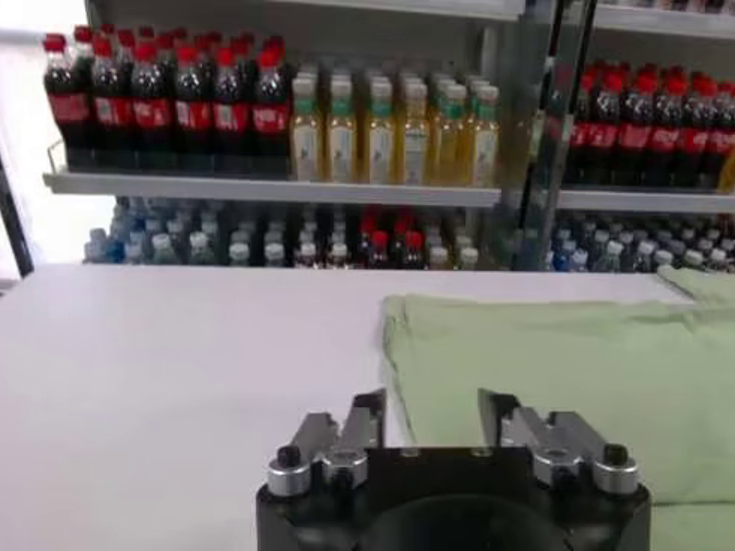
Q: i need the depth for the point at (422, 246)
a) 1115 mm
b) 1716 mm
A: a
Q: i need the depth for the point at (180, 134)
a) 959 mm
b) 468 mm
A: a
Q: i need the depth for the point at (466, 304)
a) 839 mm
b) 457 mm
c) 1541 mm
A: b
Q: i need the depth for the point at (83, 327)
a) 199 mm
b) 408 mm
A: b
